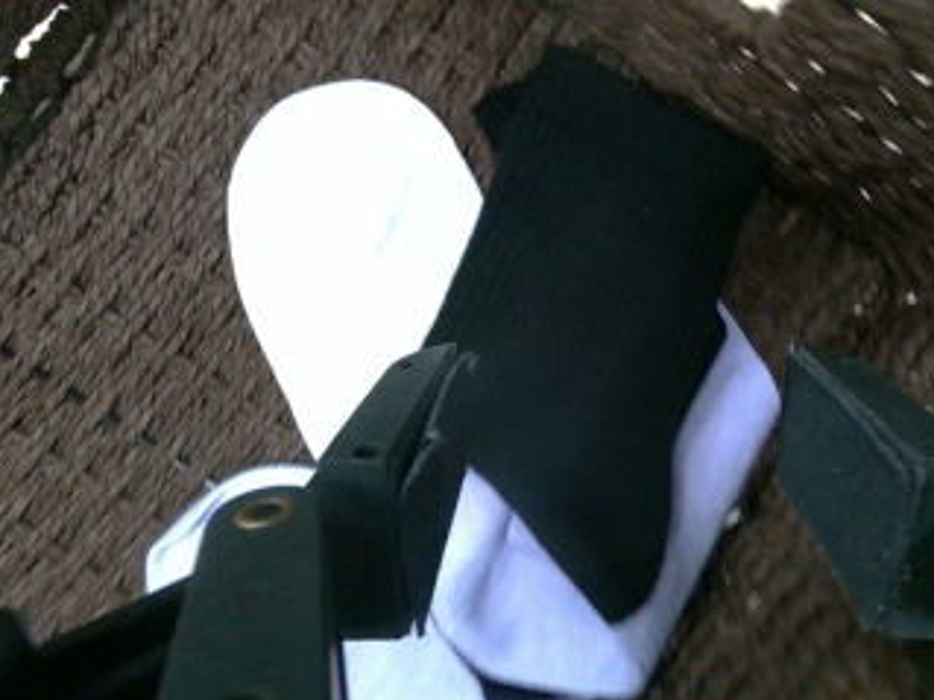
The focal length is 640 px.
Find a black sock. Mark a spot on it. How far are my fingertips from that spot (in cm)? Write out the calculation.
Where the fingertips would meet: pixel (616, 393), depth ≈ 11.4 cm
Black sock: pixel (581, 300), depth ≈ 17.7 cm
Ahead = object depth − fingertip depth = 17.7 − 11.4 = 6.3 cm
Right of the fingertips ≈ -0.4 cm
Down from the fingertips ≈ -2.2 cm
Total distance = √(ahead² + right² + down²) = √(6.3² + (-0.4)² + (-2.2)²) = 6.7 cm
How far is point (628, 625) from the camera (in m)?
0.17
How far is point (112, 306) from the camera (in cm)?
19.6
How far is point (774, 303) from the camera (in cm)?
20.8
